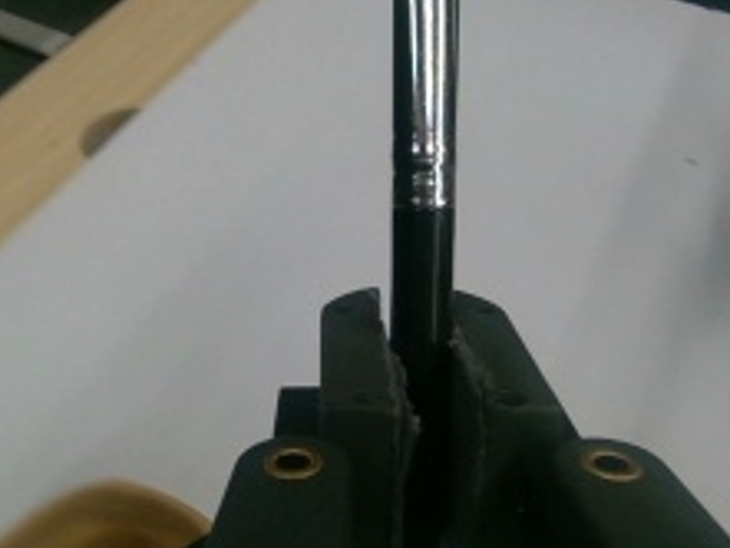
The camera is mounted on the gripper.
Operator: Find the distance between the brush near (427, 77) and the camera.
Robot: 8.8 cm
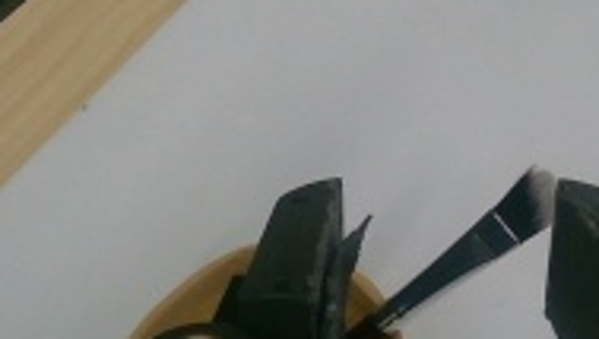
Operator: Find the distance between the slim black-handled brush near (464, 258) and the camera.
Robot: 15.3 cm
